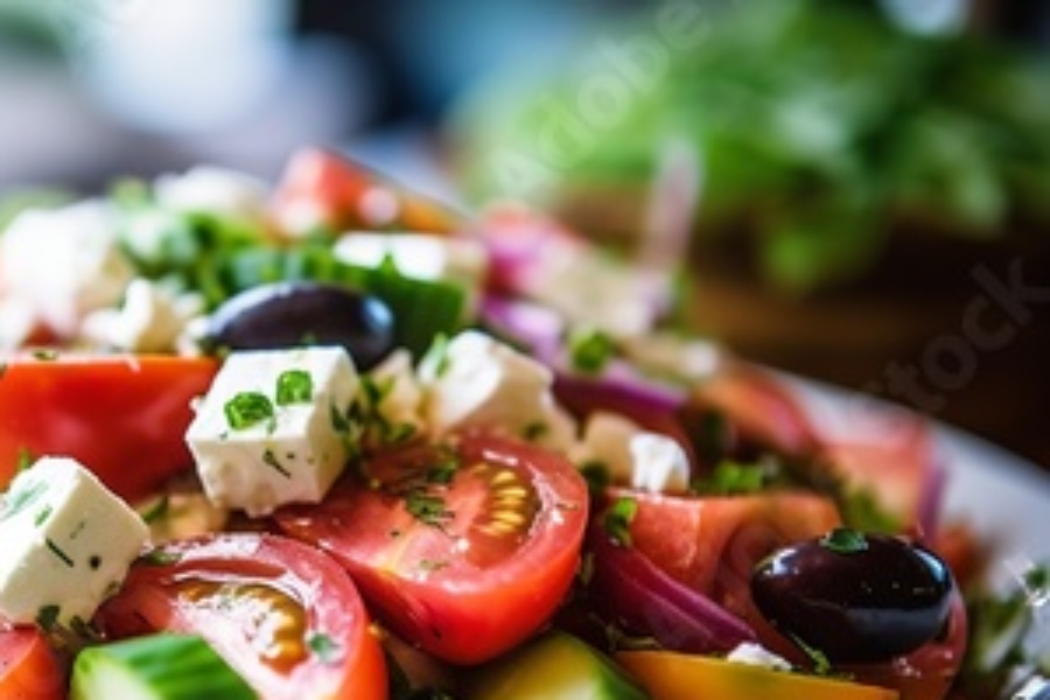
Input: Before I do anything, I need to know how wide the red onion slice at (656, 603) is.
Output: 9 mm.
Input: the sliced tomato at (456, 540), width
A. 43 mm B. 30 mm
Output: A
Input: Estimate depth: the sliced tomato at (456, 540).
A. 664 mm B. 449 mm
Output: B
